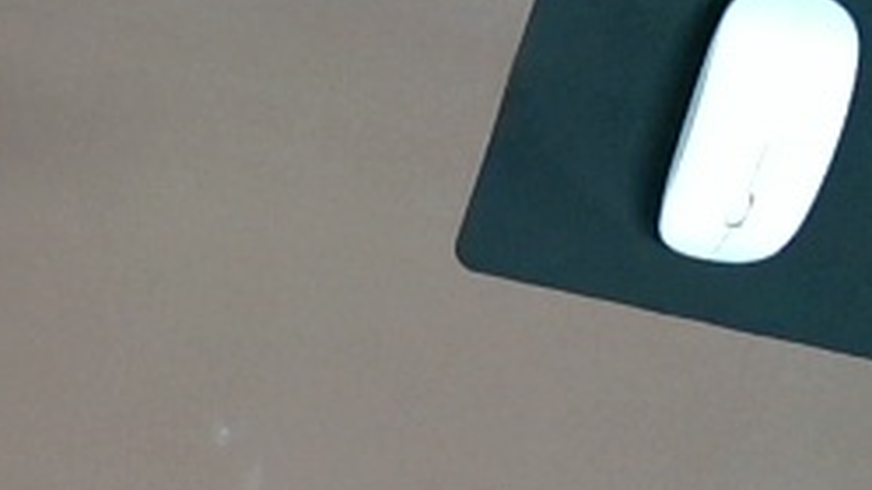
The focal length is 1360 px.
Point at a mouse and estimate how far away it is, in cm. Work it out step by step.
Pixel: (772, 96)
Edge pixels: (692, 105), (836, 149)
Span in pixels = √((836 - 692)² + (149 - 105)²) = 151 px
Actual span ≈ 5.9 cm
Depth = focal length · actual span / span in pixels = 1360 · 5.9 / 151 = 53.1 cm
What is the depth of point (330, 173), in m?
0.537
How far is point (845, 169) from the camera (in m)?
0.543
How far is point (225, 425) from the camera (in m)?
0.576
